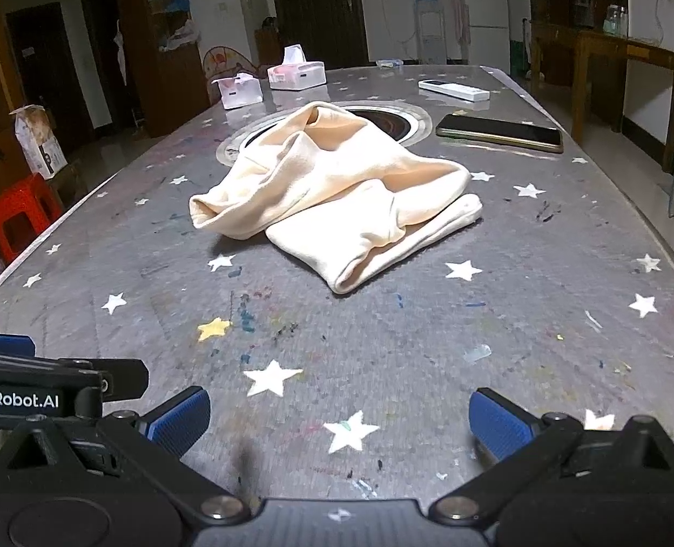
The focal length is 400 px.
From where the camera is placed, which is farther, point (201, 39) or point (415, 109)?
point (201, 39)

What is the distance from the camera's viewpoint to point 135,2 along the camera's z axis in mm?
2767

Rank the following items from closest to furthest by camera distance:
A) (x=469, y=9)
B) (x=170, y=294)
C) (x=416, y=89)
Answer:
(x=170, y=294)
(x=416, y=89)
(x=469, y=9)

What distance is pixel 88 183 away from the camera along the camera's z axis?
282.5 centimetres

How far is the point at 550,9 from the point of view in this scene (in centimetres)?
315.3

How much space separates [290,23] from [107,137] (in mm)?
2572

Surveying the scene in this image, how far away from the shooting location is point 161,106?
3.393 metres

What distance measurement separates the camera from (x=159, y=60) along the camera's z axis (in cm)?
317.0

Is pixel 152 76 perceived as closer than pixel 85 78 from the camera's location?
Yes

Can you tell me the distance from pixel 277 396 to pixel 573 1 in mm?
4740

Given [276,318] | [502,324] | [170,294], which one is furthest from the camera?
[170,294]

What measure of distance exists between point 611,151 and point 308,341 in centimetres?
269.7

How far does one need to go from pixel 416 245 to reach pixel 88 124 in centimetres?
508.2

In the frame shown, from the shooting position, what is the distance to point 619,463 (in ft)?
0.191

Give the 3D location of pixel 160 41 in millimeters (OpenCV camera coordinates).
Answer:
(-1694, -2261, 3124)

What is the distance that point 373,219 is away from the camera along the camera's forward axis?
270 mm

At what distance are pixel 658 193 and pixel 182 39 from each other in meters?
4.252

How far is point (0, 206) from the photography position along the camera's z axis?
1413 millimetres

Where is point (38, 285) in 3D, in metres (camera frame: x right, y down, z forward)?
(-0.309, 0.008, 0.332)

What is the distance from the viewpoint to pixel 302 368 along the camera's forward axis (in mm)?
213

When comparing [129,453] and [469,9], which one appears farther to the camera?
[469,9]

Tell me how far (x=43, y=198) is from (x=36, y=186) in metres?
0.081

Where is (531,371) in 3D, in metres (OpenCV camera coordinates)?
(0.102, 0.051, 0.189)
